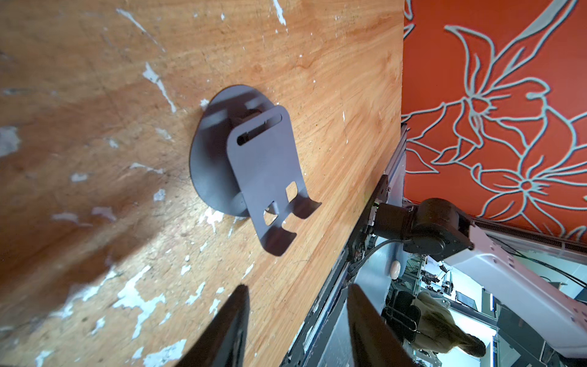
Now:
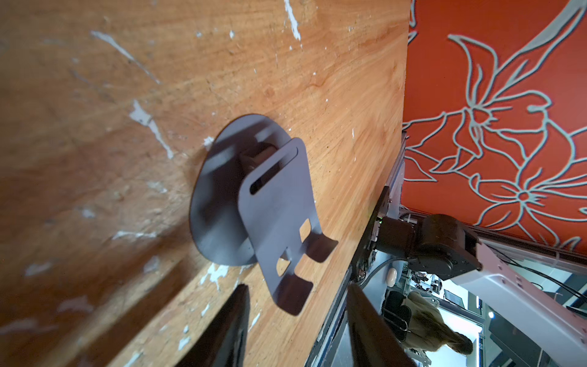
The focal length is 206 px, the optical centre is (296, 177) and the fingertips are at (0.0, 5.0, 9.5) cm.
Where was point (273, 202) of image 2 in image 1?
[259, 157]
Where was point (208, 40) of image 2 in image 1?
[203, 20]
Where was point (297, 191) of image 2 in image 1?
[281, 152]
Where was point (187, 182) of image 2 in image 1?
[187, 133]
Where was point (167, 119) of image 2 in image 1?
[171, 80]
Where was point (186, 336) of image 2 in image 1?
[188, 264]
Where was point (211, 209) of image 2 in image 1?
[207, 160]
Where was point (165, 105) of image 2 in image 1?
[169, 69]
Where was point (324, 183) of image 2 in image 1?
[314, 158]
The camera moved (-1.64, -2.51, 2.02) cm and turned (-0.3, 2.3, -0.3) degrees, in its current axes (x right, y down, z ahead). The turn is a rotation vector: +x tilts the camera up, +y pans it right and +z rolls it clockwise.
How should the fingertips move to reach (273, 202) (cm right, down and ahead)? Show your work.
In image 1: (259, 157)
Lens distortion: small
Without the rotation = (259, 157) rotated by (0.3, -2.3, 0.3) degrees = (250, 156)
Parallax in y = 156 - 202 = -46 px
Pixels from centre = 156 - 177 = -21 px
Depth = (focal length * move down - pixels from centre * move ahead) / parallax = (206 * (-2.51) - (-21) * 2.02) / (-46) = (-517.06 - (-42.42)) / (-46) = -474.64 / (-46) = 10.3 cm
Right of the camera = (x - centre x) * depth / focal length = (273 - 296) * 10.3 / 206 = -1.2 cm
Down from the camera = (y - centre y) * depth / focal length = (202 - 177) * 10.3 / 206 = 1.2 cm
Offset = (right, down, depth) - fingertips = (-1.2, 1.2, 10.3) - (0.0, 5.0, 9.5) = (-1.2, -3.8, 0.8) cm
Between the fingers? no
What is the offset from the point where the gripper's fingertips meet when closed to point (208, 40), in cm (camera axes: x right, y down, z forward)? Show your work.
In image 1: (203, 20)
Lens distortion: small, but non-square pixels can throw off triangulation
Depth ≈ 8.7 cm
Right of the camera ≈ -3.7 cm
Down from the camera ≈ -5.4 cm
Offset = (right, down, depth) - fingertips = (-3.7, -5.4, 8.7) - (0.0, 5.0, 9.5) = (-3.7, -10.4, -0.8) cm
Between the fingers? no
